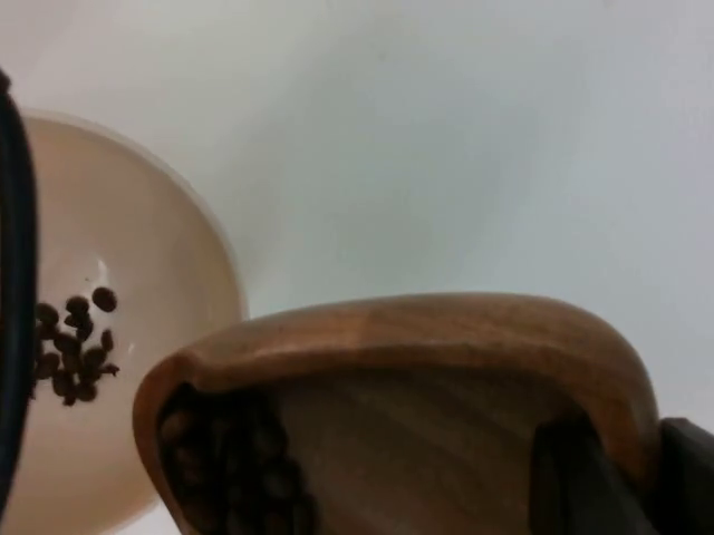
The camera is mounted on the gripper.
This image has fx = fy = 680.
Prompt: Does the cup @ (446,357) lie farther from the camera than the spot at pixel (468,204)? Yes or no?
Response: No

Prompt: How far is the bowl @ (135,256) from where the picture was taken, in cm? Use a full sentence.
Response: Relative to the camera, the bowl @ (135,256) sits at a depth of 34.0 cm.

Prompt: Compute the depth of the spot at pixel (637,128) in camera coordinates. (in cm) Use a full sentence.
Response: The spot at pixel (637,128) appears at a camera distance of 41.4 cm.

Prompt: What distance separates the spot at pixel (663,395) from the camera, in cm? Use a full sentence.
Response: The z-distance from the camera to the spot at pixel (663,395) is 40.6 cm.

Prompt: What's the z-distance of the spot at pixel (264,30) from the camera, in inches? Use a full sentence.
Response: The camera sees the spot at pixel (264,30) at a depth of 14.6 in.

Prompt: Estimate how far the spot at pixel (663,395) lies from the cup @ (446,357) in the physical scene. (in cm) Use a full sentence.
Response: The distance from the cup @ (446,357) to the spot at pixel (663,395) is 34.5 cm.

